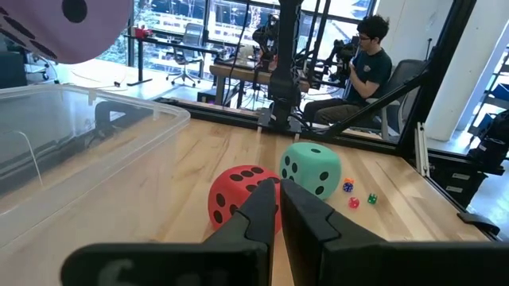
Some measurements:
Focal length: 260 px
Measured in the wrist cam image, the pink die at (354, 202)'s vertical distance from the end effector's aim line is 19 centimetres down.
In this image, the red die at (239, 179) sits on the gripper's left.
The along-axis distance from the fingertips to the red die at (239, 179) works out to 18 centimetres.
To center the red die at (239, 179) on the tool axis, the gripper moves 3 centimetres left and 9 centimetres down.
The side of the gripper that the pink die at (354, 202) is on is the right.
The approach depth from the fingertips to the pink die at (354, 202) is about 29 centimetres.
